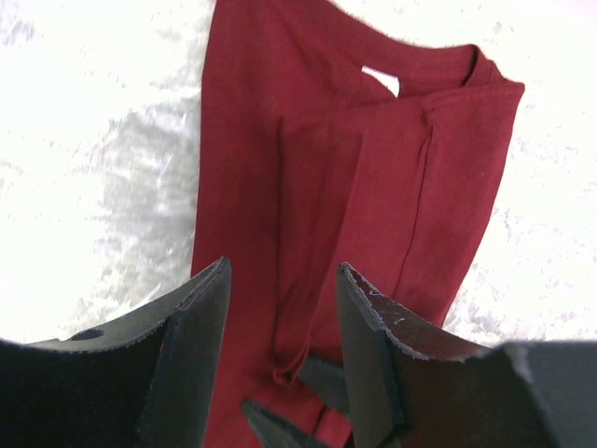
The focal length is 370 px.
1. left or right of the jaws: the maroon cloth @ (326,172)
Right.
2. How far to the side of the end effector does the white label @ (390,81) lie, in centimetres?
Right 7.2 cm.
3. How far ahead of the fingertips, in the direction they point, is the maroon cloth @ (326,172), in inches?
Approximately 4.4 in.
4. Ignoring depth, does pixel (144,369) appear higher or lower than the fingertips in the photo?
Lower.
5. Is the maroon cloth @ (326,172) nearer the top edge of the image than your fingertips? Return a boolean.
True.
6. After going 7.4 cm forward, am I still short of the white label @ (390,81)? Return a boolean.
True
